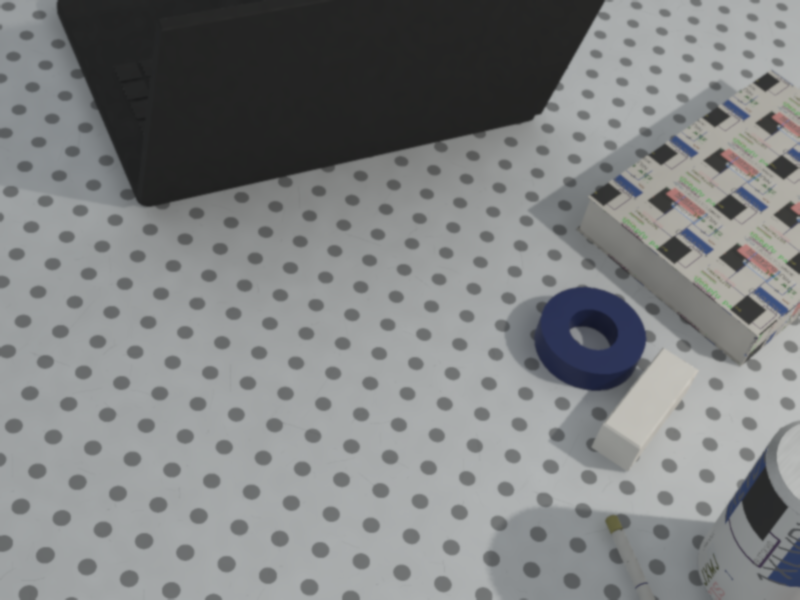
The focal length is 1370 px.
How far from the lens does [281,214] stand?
3.010 feet

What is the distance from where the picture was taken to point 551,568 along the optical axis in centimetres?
78.4

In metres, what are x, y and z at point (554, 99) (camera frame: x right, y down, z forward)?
(0.116, -0.150, 1.025)

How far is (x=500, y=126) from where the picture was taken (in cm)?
99.4

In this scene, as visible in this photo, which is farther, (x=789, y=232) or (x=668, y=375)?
(x=789, y=232)

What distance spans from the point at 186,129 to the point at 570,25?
262 millimetres

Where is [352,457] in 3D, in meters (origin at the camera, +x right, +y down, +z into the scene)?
(-0.028, 0.093, 0.810)

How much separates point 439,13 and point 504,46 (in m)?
0.080

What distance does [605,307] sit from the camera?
88.4cm

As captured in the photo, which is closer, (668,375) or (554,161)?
(668,375)

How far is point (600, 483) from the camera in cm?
82.4

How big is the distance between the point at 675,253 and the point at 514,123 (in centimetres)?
16.9

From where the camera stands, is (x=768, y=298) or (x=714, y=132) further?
(x=714, y=132)

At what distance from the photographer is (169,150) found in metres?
0.847

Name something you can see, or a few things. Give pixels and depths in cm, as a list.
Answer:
- book [715,219]: 92.5 cm

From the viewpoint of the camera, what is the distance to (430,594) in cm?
76.3

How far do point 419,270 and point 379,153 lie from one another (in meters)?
0.103

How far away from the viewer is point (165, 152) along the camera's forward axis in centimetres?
84.7
